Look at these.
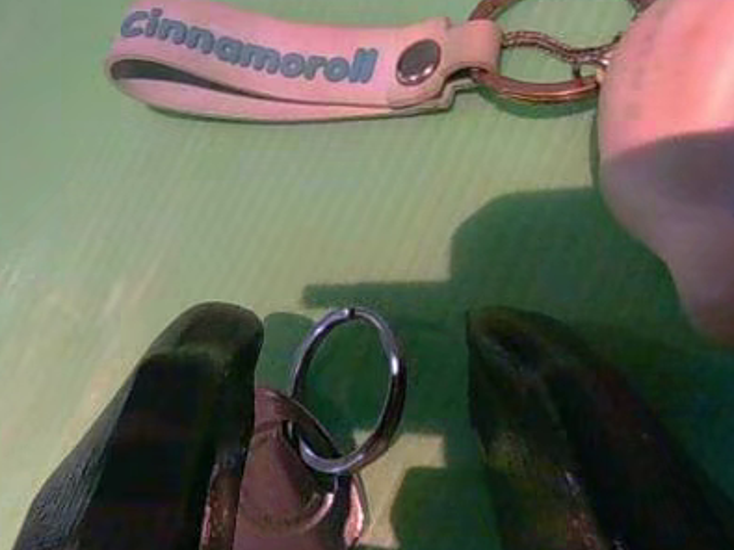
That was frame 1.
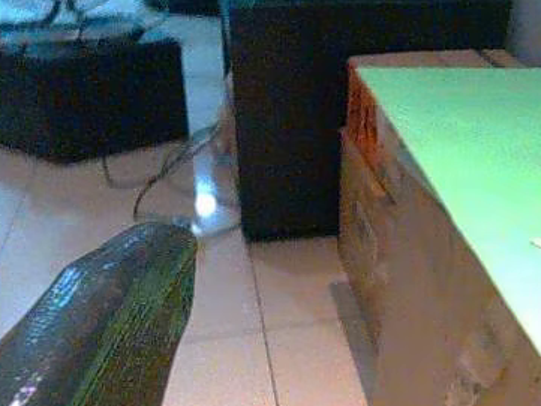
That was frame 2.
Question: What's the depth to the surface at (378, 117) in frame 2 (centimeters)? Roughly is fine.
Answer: 65

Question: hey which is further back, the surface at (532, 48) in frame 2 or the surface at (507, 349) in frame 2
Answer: surface at (532, 48) in frame 2

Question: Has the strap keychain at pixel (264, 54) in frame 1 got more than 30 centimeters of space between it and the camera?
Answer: No

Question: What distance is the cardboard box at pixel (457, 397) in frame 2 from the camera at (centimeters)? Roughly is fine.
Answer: 54

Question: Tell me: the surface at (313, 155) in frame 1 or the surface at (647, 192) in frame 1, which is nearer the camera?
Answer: surface at (647, 192) in frame 1

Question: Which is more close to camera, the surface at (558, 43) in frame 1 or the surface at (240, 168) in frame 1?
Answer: surface at (558, 43) in frame 1

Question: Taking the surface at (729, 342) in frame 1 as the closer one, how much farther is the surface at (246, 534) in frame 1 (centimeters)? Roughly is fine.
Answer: 2

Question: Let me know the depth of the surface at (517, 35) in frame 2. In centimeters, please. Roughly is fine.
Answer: 106

